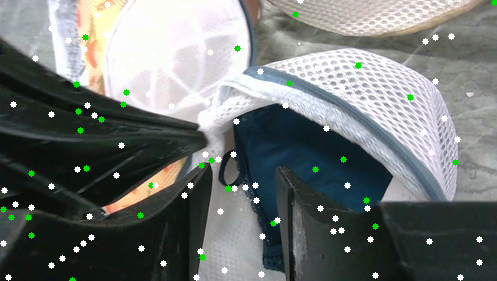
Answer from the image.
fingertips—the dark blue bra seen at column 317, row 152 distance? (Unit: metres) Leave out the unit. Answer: 0.068
